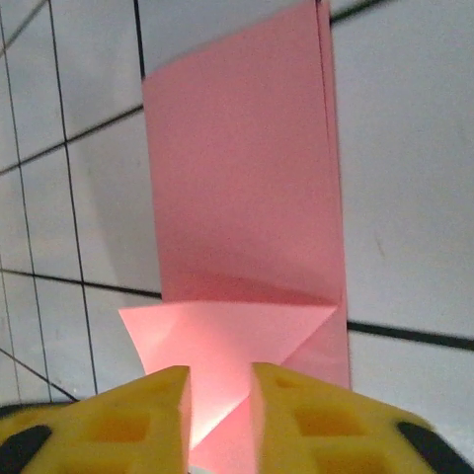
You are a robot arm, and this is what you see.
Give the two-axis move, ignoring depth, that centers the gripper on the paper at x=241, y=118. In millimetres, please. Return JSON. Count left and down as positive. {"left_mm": -10, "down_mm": -46}
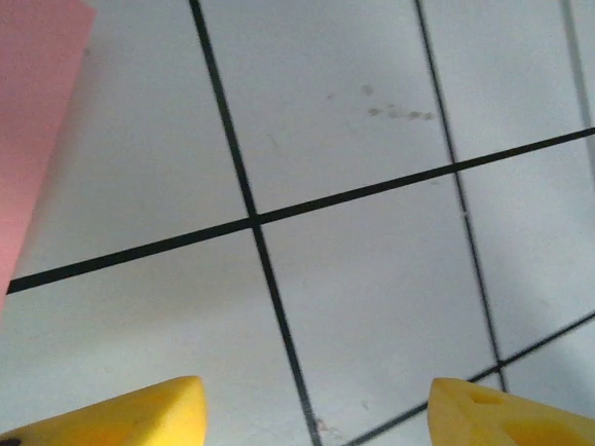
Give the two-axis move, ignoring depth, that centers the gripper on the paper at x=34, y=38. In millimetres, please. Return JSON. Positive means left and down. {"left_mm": 89, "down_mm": -75}
